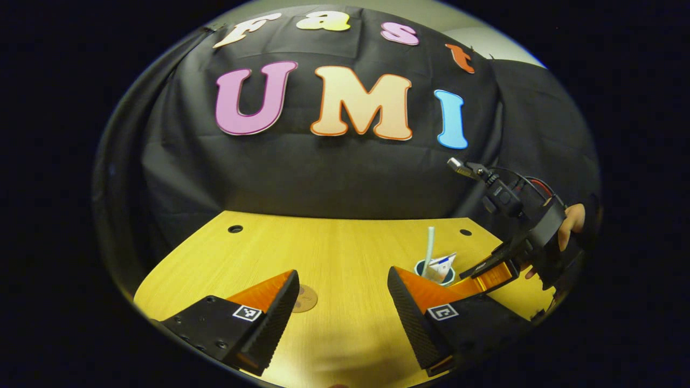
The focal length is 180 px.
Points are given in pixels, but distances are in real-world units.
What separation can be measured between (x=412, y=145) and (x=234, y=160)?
63.3 cm

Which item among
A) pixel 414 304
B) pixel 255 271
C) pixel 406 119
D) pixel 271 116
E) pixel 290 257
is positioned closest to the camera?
pixel 414 304

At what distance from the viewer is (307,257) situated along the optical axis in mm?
402

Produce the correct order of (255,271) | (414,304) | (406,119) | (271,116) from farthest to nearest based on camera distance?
1. (406,119)
2. (271,116)
3. (255,271)
4. (414,304)

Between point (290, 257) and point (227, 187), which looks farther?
point (227, 187)

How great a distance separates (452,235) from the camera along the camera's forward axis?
0.55 meters

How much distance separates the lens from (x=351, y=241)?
500 millimetres

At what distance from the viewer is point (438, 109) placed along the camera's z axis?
507 millimetres

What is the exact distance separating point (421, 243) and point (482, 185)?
0.52 metres

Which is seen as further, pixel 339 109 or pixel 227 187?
pixel 227 187

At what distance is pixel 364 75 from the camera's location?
442mm

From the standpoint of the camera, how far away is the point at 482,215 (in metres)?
0.71

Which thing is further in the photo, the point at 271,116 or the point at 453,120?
the point at 453,120

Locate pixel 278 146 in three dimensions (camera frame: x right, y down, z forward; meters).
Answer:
(-0.211, -0.188, 0.507)

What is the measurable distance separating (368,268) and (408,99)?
616 millimetres

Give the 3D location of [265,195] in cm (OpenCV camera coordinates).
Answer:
(-28.5, -0.9, 57.7)

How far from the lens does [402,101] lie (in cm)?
48.9

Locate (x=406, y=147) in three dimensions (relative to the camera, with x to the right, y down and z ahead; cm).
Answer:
(21.8, -20.2, 56.0)

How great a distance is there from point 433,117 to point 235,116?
70.1 centimetres

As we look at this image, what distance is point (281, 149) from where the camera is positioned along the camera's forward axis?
0.51 m

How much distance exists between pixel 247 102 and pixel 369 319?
72.3cm

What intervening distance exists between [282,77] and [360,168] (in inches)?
17.54

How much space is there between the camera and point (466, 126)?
0.54 m
